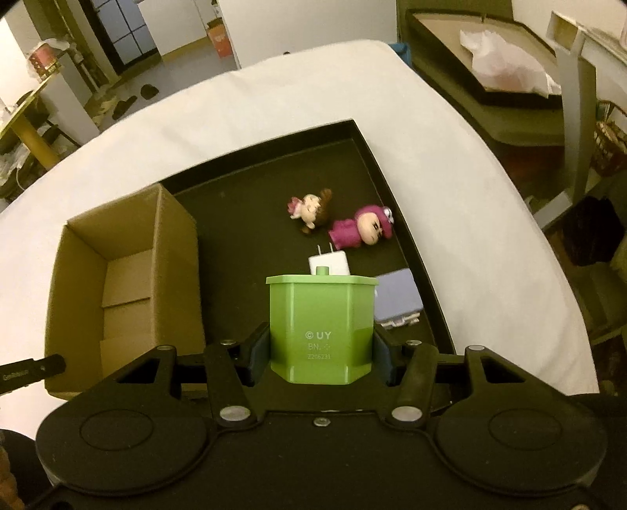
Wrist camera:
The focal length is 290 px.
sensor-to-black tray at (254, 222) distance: 319 millimetres
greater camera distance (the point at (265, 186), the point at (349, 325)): the point at (265, 186)
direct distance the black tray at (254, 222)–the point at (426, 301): 199 millimetres
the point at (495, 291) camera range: 246 millimetres
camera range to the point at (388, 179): 325 millimetres
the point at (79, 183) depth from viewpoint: 459 millimetres
